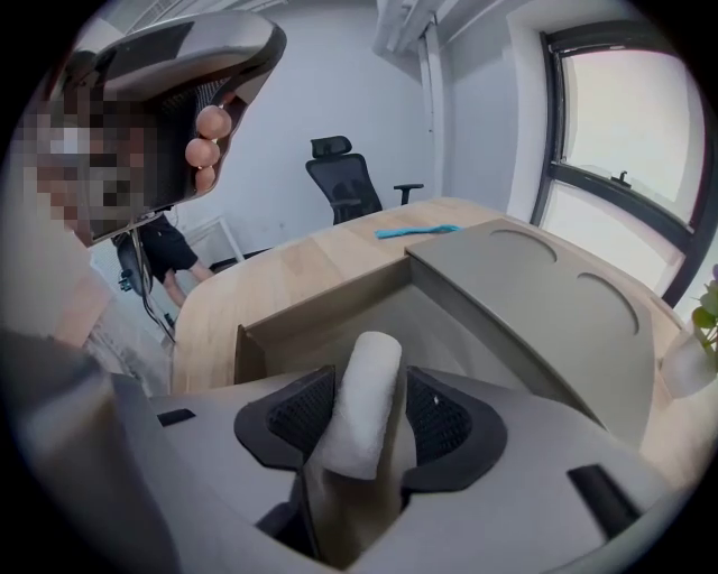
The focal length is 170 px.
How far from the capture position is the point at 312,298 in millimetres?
140

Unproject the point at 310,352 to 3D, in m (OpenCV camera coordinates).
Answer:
(-0.049, 0.061, 0.142)

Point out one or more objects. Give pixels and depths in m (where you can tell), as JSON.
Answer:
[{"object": "open box", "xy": [314, 309], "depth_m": 0.146}, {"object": "roll", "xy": [365, 403]}, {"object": "desk", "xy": [281, 264], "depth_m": 0.282}]

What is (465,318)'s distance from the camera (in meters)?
0.126

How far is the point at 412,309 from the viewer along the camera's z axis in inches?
6.35

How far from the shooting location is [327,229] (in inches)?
15.04

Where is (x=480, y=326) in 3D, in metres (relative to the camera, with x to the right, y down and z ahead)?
(0.087, 0.031, 0.111)

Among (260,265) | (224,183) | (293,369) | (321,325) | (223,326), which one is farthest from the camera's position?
(224,183)

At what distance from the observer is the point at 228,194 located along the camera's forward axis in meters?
1.459

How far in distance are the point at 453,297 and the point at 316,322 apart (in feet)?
0.405

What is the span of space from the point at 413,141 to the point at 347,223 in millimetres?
1647

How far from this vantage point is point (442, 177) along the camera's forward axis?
1.208 m

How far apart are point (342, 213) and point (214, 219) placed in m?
1.731

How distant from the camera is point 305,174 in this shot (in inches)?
59.88

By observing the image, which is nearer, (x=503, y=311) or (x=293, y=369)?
(x=503, y=311)

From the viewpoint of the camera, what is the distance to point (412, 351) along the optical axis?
0.432 ft

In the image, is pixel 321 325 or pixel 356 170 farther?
pixel 356 170

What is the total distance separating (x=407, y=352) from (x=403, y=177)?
1882 millimetres
